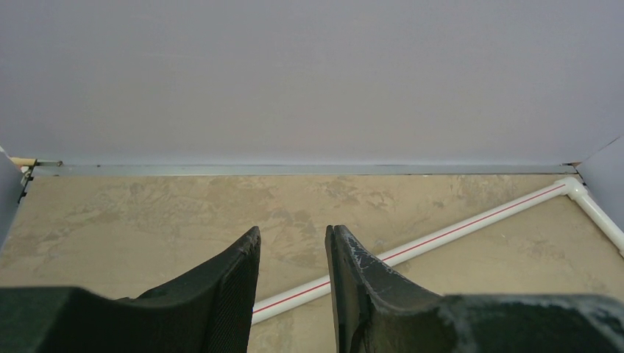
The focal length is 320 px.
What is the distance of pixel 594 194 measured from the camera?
749 mm

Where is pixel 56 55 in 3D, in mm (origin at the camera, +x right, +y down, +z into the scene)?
(-314, -150, 377)

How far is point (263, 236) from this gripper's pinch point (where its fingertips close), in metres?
0.378

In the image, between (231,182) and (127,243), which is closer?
(127,243)

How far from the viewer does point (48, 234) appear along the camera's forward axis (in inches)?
17.81

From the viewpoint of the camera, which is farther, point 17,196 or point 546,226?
point 546,226

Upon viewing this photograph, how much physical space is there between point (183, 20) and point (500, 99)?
1.683 feet

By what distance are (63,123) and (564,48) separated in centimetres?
76.0

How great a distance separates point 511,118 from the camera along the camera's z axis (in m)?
0.597

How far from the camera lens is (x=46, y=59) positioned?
38.0 cm

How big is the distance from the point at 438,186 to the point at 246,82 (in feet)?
1.391

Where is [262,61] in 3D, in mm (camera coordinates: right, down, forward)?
(-73, -158, 422)

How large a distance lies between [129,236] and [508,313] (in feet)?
1.763

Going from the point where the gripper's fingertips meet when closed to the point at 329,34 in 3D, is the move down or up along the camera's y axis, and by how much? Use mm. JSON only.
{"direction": "up", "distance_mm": 210}

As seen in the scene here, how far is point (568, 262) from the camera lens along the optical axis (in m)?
0.596

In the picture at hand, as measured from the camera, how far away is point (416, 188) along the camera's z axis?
2.056 feet

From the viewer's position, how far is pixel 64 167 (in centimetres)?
51.9

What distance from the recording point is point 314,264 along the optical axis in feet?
1.646

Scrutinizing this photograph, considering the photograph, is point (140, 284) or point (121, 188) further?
point (121, 188)

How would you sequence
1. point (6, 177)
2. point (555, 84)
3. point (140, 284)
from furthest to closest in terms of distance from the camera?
point (555, 84)
point (6, 177)
point (140, 284)

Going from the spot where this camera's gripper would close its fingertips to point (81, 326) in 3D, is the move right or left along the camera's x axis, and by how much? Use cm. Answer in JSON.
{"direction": "left", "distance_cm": 1.7}

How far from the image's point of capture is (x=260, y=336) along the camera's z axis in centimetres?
43.1

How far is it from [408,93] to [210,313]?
1.634 feet

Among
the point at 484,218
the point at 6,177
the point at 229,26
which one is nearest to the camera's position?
the point at 229,26

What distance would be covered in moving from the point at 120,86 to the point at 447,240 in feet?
1.883

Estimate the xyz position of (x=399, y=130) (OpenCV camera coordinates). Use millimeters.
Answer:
(150, -89, 576)

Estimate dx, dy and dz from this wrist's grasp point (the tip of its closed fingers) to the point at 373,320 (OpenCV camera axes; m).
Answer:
(0.019, 0.003, -0.085)
